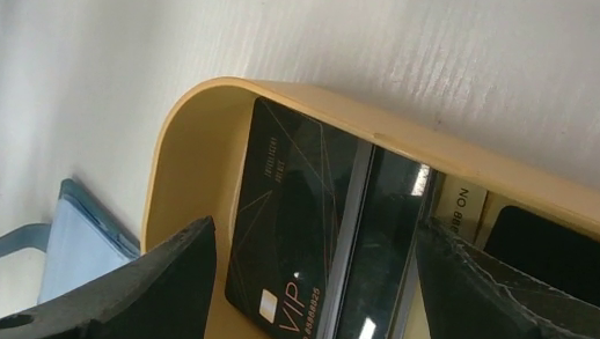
Q1. Work out how far the tan oval tray near [169, 137] is from the camera's viewpoint. In cm, please.
A1. Around 17.8cm.

Q2. How far does the camera sit from the surface at [150, 56]? In cm, please.
A2. Around 24.5cm.

Q3. The surface at [561, 331] — depth? In cm, please.
A3. Around 6.5cm.

Q4. Pick the farther one: the surface at [53, 105] or the surface at [480, 41].
A4. The surface at [53, 105].

